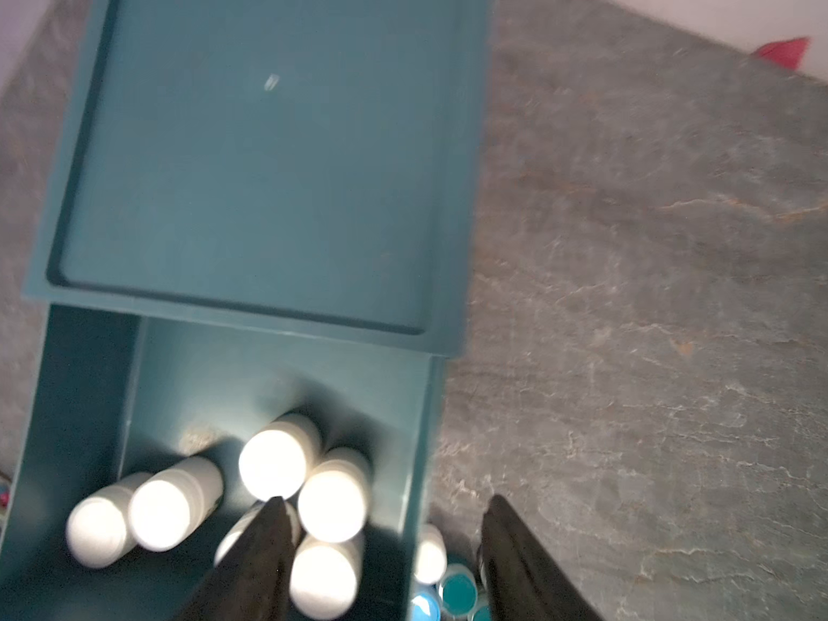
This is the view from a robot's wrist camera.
> Verify: TCP axis passes within 0.03 m of the top drawer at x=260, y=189. Answer yes or no.
No
> Check whether the white jar at x=174, y=500 sits less than 0.34 m away from the jaw tips. Answer yes or no.
Yes
> Say whether the white can at x=278, y=457 is less than 0.2 m from the pincer tips. Answer yes or no.
Yes
> Tell me the distance between the camera and the top drawer. No need to be exact.
0.15 m from the camera.
